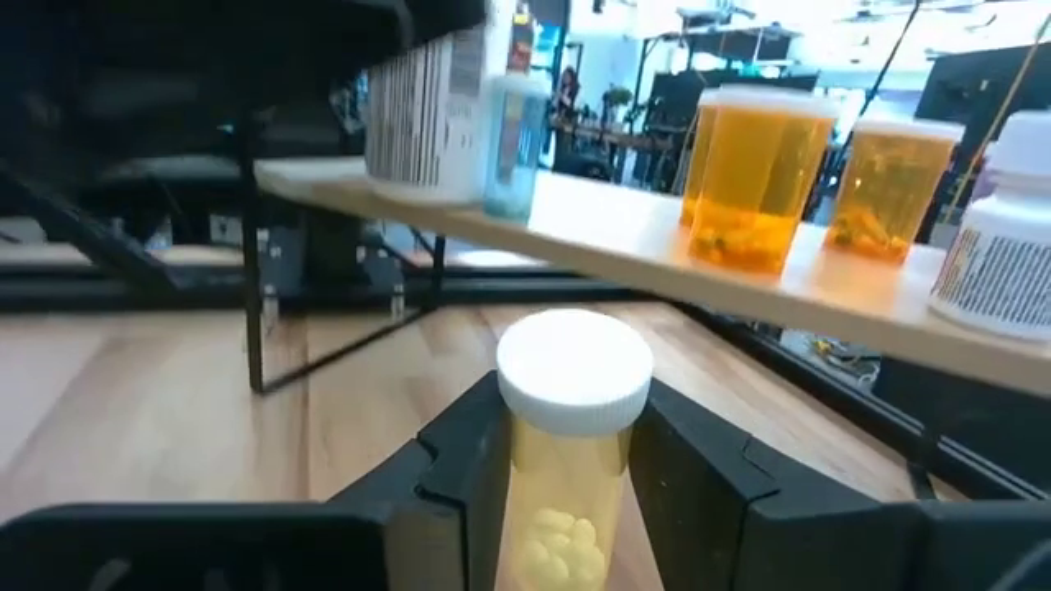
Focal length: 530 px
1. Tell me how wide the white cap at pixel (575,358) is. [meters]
0.025 meters
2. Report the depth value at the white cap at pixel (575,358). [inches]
3.6 inches
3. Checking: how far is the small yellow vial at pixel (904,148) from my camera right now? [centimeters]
25.0 centimeters
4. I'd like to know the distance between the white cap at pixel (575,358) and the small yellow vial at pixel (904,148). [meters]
0.248 meters
